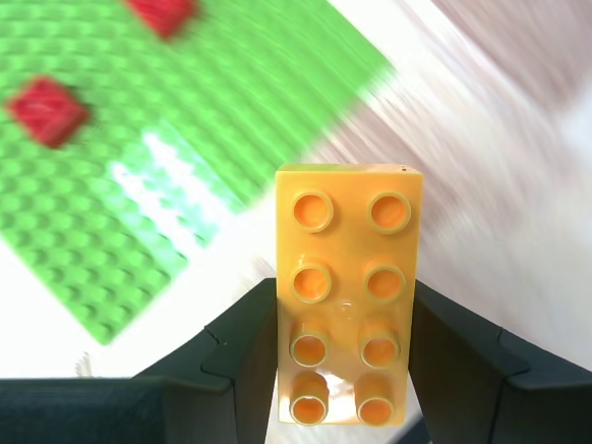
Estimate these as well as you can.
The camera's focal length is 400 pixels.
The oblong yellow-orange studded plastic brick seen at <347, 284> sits 0.093 m from the camera.
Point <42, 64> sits 0.267 m from the camera.
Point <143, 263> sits 0.261 m from the camera.
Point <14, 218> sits 0.263 m from the camera.
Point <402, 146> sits 0.257 m from the camera.
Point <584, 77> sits 0.253 m from the camera.
